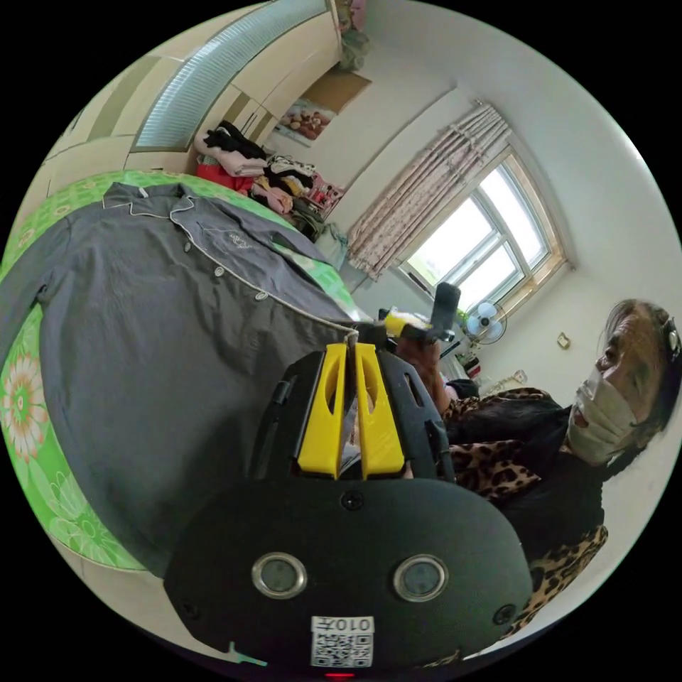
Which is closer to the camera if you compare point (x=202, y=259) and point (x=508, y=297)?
point (x=202, y=259)

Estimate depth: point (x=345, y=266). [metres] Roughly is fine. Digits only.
2.0

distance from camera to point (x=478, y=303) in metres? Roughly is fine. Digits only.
2.4

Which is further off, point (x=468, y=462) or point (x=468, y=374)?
point (x=468, y=374)

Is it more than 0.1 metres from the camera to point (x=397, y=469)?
no

